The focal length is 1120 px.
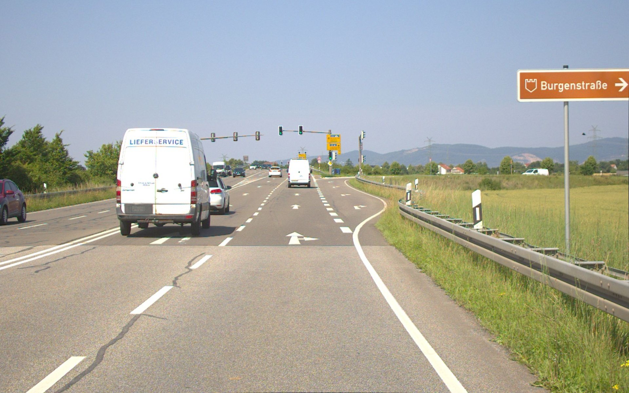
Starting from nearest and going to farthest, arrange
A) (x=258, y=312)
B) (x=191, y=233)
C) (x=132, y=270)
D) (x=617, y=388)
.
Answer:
(x=617, y=388) → (x=258, y=312) → (x=132, y=270) → (x=191, y=233)

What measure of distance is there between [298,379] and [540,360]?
2084 mm

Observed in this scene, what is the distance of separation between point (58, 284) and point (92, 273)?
1.61 meters

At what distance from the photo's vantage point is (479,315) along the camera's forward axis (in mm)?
12686

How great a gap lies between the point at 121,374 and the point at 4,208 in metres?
30.2

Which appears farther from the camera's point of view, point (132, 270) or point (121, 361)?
point (132, 270)

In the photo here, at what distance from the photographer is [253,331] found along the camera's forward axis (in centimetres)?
1113

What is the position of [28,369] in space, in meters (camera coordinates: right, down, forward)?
(-2.26, 1.40, 8.94)

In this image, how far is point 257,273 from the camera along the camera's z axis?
57.9 feet

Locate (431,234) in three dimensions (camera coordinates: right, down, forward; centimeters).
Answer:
(253, 89, 2391)

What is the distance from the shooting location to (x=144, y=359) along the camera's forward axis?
373 inches

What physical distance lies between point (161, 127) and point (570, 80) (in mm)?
13952

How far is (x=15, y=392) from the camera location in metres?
7.96

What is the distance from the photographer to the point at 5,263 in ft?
61.5

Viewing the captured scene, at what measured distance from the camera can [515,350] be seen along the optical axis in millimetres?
10013

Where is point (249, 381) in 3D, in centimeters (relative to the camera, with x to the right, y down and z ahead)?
(-47, 142, 846)

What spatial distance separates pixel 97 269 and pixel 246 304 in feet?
17.7

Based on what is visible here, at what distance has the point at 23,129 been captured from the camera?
7214cm

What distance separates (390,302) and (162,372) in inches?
213

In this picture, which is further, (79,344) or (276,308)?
(276,308)

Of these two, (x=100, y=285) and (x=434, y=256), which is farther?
(x=434, y=256)

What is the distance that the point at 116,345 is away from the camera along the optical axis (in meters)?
10.3

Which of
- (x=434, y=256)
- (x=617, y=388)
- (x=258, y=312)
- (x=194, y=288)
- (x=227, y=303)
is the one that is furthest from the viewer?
(x=434, y=256)
